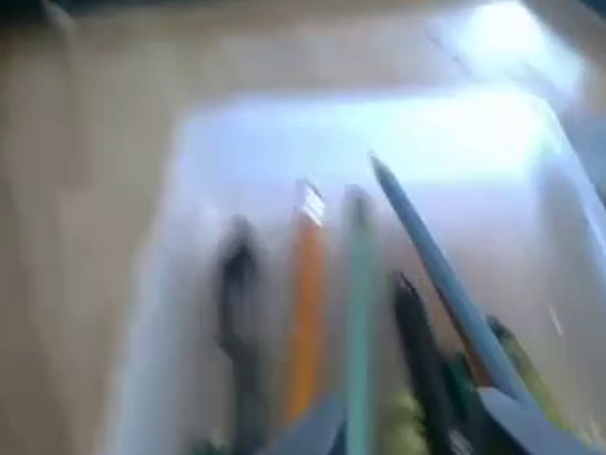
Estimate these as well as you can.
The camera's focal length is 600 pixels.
<question>How far to the side of the end effector does the thin green pen seen at (355,329) lie? Use a full sentence.</question>
<answer>The left/right displacement of the thin green pen seen at (355,329) relative to the tool tip is 0.008 metres left.</answer>
<question>How far away along the pointing direction is the thin green pen seen at (355,329) from the gripper fingertips? Use a full sentence.</question>
<answer>In the pointing direction, the distance still to close between the jaws and the thin green pen seen at (355,329) is 0.085 metres.</answer>
